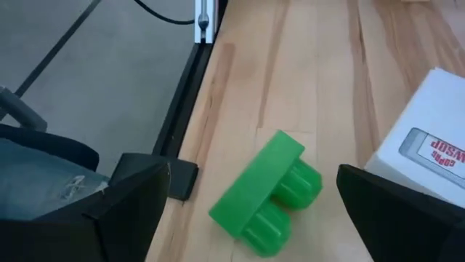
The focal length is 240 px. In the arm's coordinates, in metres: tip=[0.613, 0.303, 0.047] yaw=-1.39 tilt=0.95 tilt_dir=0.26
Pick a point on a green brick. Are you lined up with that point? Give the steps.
Green brick: at (267, 193)
Going straight down, the gripper lands at: (256, 184)
Gap right in the image ≈ 0.005 m
Gap up in the image ≈ -0.004 m
Image right, in the arm's axes = (cos(yaw), sin(yaw)) = (cos(-1.39), sin(-1.39)) = (0.180, -0.984)
Image up, in the arm's axes = (-sin(yaw), cos(yaw)) = (0.984, 0.180)
Move = gap right × image right + gap up × image up = 0.005 × (0.180, -0.984) + (-0.004) × (0.984, 0.180) = (-0.003, -0.006) m
Goal = tip + move = (0.613, 0.303) + (-0.003, -0.006) = (0.610, 0.297) m
Length of the move = √((-0.003)² + (-0.006)²) = 0.007 m
Lined up (within 0.02 m)? 0.007 < 0.02, so yes
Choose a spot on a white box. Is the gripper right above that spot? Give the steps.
White box: at (429, 145)
Going straight down, the gripper lands at: (256, 184)
Gap right in the image ≈ 0.102 m
Gap up in the image ≈ 0.025 m
Image right, in the arm's axes = (cos(yaw), sin(yaw)) = (cos(-1.39), sin(-1.39)) = (0.180, -0.984)
Image up, in the arm's axes = (-sin(yaw), cos(yaw)) = (0.984, 0.180)
Move = gap right × image right + gap up × image up = 0.102 × (0.180, -0.984) + 0.025 × (0.984, 0.180) = (0.043, -0.096) m
Goal = tip + move = (0.613, 0.303) + (0.043, -0.096) = (0.656, 0.207) m
Length of the move = √(0.043² + (-0.096)²) = 0.105 m
Lined up (within 0.02 m)? 0.105 ≥ 0.02, so no
